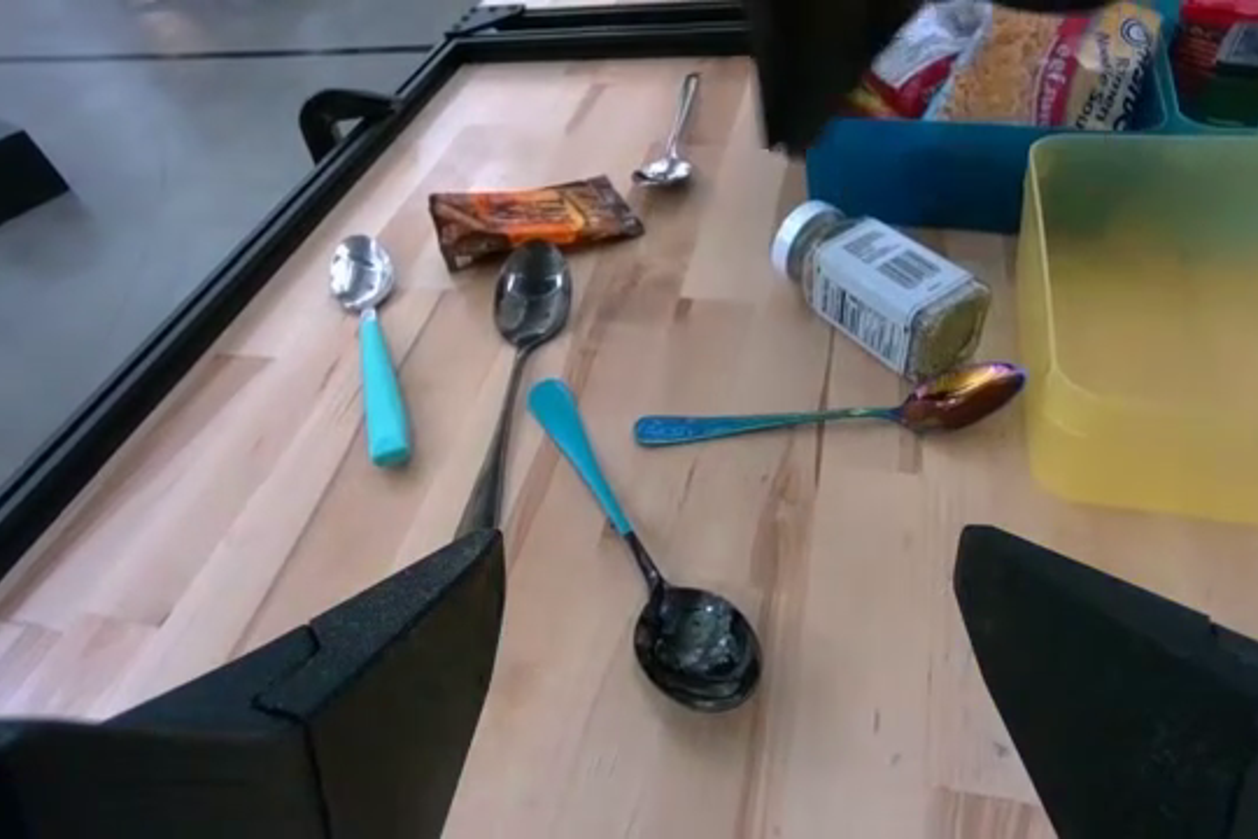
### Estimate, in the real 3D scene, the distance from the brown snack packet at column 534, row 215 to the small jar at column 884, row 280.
~229 mm

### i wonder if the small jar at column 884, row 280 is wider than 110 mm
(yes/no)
No

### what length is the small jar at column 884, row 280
~111 mm

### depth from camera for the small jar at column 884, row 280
~349 mm

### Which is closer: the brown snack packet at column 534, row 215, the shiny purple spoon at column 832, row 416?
The shiny purple spoon

